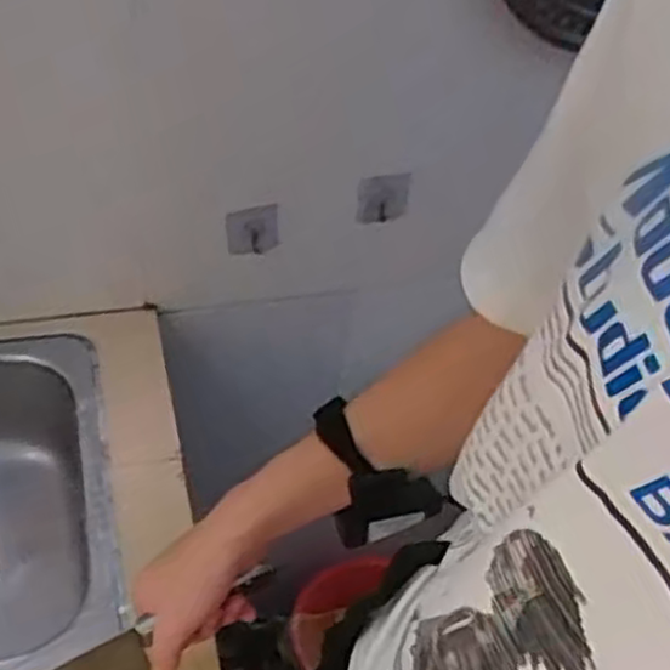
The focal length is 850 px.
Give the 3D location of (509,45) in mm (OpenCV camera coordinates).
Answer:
(149, -258, 904)

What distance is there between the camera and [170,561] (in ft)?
1.834

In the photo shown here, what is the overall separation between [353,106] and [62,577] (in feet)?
1.868

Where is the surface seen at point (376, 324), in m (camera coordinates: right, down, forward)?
(0.040, -0.006, 0.991)

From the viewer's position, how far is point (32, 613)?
0.829 metres

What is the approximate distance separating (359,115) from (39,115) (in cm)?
33.8

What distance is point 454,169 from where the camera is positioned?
96.2 cm

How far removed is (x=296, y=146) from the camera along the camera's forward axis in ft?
3.261

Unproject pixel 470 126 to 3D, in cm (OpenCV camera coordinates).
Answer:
(12.3, -19.7, 94.2)

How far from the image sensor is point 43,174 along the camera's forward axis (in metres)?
1.003

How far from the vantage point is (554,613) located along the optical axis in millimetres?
294

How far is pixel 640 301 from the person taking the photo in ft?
0.910

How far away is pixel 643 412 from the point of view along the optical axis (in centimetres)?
25.8

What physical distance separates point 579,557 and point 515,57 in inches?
27.95

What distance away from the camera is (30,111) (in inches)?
35.99

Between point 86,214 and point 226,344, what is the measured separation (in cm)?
27.5

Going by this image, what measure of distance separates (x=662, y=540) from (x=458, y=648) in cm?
10.4

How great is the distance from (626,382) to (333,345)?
709mm
